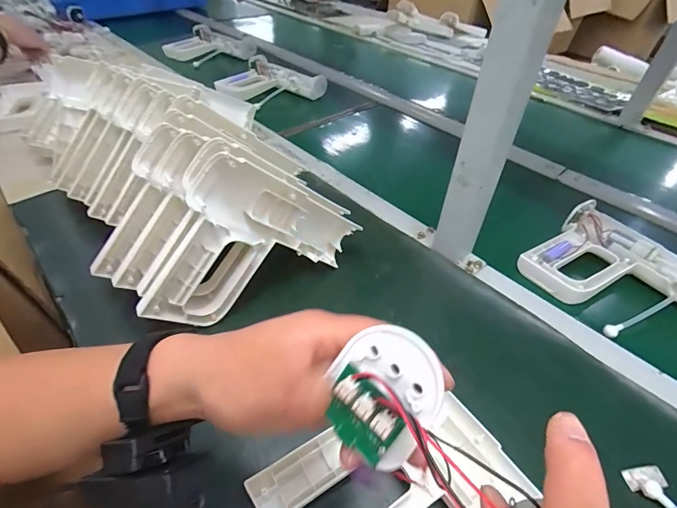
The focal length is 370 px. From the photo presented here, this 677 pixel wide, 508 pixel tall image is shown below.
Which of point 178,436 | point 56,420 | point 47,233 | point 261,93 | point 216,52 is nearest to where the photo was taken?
point 178,436

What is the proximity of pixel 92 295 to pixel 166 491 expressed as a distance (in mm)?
414

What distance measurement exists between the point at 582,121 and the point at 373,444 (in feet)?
3.38

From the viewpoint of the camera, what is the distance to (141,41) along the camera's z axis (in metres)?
1.42

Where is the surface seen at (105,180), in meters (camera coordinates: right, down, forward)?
(-0.306, -0.097, 0.483)

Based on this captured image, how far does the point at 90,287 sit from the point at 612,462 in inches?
24.58

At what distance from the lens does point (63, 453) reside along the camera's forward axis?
22.6cm

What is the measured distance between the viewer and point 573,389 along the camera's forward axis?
1.260 ft

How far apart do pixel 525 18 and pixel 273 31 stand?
1.72 m

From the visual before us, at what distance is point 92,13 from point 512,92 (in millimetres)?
1536

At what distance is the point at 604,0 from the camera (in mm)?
2118

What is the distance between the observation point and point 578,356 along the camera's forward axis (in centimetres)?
39.9

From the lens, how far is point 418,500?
0.942 feet

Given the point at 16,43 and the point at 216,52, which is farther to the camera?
the point at 216,52

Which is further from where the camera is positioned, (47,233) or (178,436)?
(47,233)

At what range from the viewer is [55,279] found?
49.3 centimetres

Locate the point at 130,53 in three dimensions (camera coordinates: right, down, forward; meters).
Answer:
(-0.606, -0.585, 1.072)

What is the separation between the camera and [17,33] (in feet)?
2.93

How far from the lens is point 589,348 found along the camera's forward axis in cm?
40.1

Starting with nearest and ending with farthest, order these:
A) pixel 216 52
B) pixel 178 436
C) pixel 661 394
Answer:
pixel 178 436, pixel 661 394, pixel 216 52

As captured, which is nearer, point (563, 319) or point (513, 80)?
point (513, 80)

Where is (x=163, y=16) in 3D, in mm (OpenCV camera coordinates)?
(-676, -917, 1421)

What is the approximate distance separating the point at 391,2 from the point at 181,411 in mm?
1980
